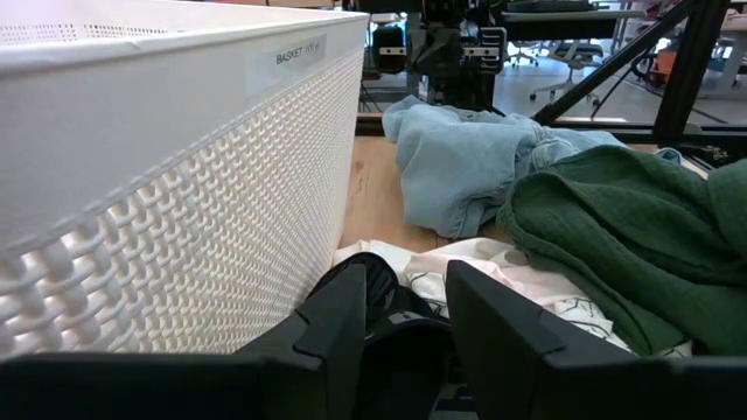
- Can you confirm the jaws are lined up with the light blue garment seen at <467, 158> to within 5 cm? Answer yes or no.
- No
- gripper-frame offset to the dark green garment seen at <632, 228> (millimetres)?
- 166 mm to the right / 42 mm down / 144 mm forward
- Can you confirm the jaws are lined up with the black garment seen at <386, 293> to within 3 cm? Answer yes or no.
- No
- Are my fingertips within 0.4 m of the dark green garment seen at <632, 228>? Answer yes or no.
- Yes
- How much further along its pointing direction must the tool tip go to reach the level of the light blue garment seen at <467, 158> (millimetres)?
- 284 mm
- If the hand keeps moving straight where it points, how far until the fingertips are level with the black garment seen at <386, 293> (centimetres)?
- 9.7 cm
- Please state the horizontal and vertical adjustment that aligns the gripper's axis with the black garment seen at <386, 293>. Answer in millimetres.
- 4 mm to the left / 65 mm down
